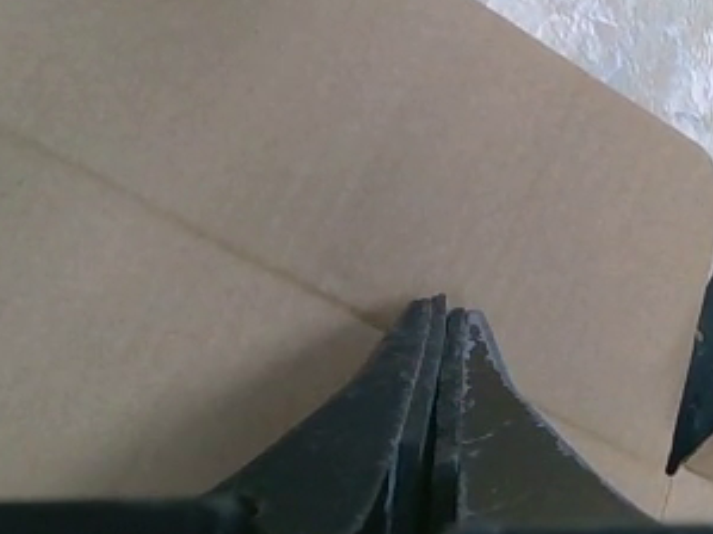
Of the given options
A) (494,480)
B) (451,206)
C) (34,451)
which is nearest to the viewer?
(494,480)

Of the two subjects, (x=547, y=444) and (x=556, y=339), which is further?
(x=556, y=339)

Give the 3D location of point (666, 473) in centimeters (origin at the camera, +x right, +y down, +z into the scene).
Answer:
(5.6, 3.7, 16.5)

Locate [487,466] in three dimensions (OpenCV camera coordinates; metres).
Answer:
(0.012, 0.018, 0.087)

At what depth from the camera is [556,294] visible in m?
0.162

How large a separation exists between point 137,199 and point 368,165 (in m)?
0.037

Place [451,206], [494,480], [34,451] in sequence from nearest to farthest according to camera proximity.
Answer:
[494,480] → [34,451] → [451,206]

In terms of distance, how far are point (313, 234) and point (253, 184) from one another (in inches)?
0.47

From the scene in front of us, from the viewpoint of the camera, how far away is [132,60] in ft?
0.472

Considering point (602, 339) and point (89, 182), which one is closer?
point (89, 182)

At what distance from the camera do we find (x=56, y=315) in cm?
13.5

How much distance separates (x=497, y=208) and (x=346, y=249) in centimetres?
2.9

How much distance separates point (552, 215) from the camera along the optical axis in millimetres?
164

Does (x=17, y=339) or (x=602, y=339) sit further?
(x=602, y=339)

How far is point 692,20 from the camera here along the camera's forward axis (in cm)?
18.5

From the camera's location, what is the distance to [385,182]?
0.155 meters

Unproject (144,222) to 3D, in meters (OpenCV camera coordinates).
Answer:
(-0.030, -0.007, 0.141)

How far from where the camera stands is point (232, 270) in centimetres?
14.4

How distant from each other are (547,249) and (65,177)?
0.079 m

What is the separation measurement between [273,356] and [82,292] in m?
0.028

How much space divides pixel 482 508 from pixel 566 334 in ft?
0.294

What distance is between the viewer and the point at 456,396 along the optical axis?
0.106 metres

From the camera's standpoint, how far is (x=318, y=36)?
15.5 cm
